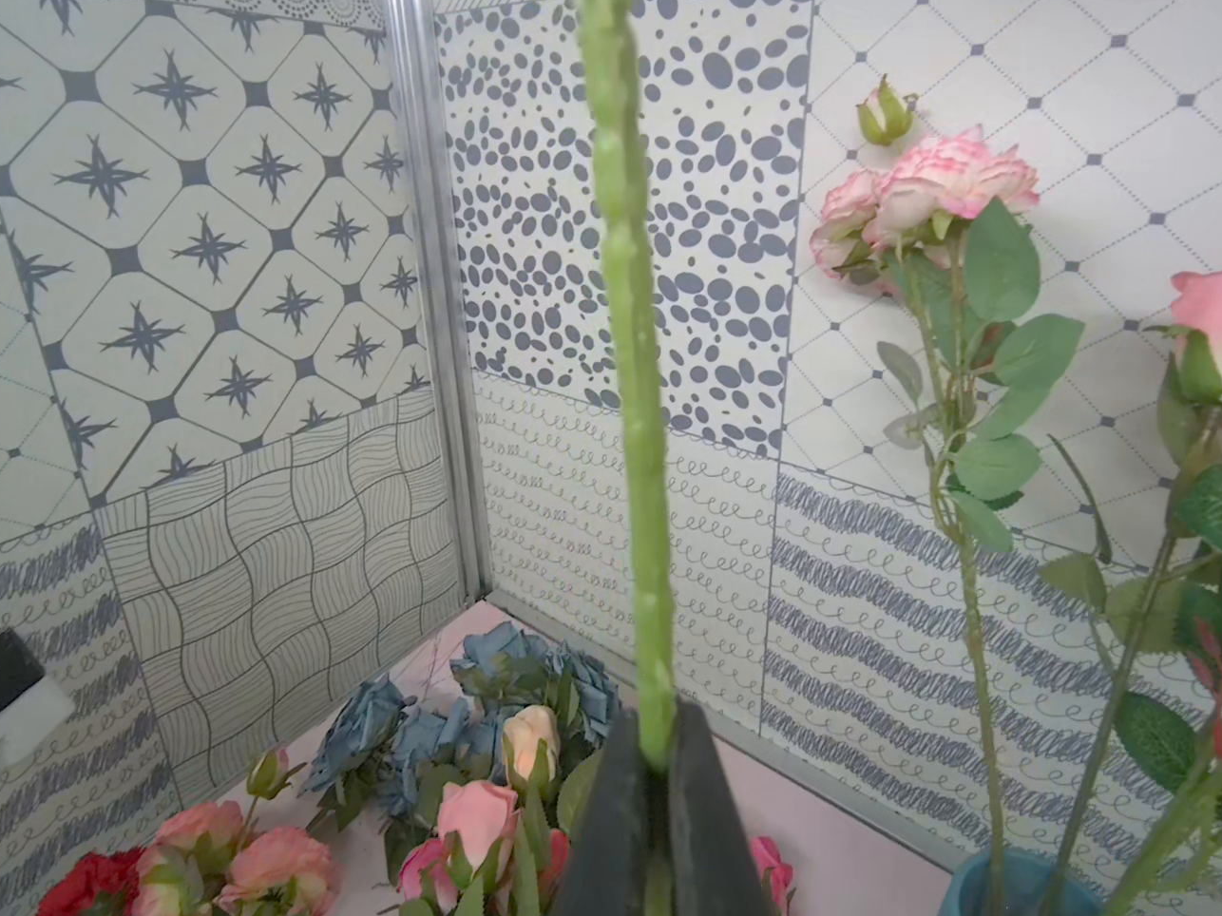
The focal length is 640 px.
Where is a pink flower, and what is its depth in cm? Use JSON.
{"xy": [284, 865], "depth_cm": 43.8}
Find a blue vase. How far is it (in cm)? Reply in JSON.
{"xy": [1025, 869], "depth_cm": 28.5}
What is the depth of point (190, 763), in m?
0.577
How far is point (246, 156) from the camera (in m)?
0.526
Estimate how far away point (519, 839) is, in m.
0.424
